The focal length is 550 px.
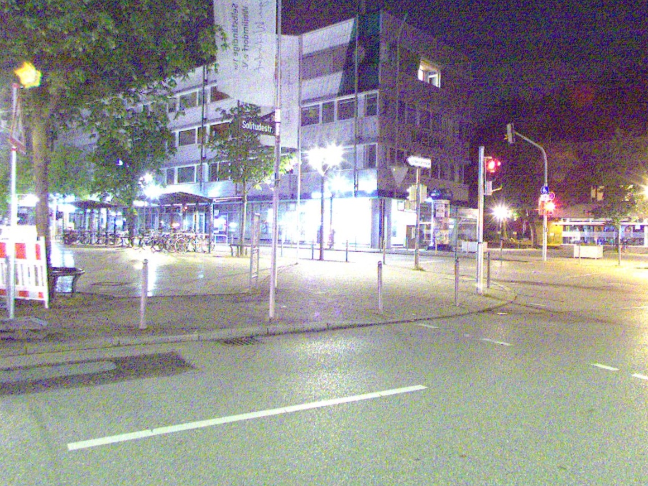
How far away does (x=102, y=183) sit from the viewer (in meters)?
29.3

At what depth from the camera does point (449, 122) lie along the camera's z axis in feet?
153

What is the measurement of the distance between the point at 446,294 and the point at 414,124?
102ft

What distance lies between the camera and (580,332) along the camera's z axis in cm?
799

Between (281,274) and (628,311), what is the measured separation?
318 inches

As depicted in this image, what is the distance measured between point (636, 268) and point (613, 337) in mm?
16326

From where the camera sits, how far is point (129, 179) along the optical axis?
29.9 m

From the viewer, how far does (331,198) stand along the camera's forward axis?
1742 inches

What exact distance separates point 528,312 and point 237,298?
530cm

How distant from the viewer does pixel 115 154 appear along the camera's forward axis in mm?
28683

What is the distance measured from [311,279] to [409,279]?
2.83m

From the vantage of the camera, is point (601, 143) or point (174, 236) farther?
point (601, 143)

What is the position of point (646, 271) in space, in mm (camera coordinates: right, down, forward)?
(11972, 1003, 20543)

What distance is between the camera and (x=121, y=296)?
979 cm

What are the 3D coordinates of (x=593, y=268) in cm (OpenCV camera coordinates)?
(1066, 95, 2181)

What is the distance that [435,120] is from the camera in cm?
4444

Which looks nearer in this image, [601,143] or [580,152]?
[601,143]

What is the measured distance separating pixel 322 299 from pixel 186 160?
4549cm

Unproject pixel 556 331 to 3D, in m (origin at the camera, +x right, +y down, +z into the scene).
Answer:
(3.39, 1.24, 8.06)

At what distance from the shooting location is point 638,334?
25.6 feet

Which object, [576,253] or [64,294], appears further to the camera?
[576,253]

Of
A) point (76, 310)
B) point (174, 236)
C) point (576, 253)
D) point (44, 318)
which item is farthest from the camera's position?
point (576, 253)

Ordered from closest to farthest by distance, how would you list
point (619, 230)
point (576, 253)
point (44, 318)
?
1. point (44, 318)
2. point (576, 253)
3. point (619, 230)
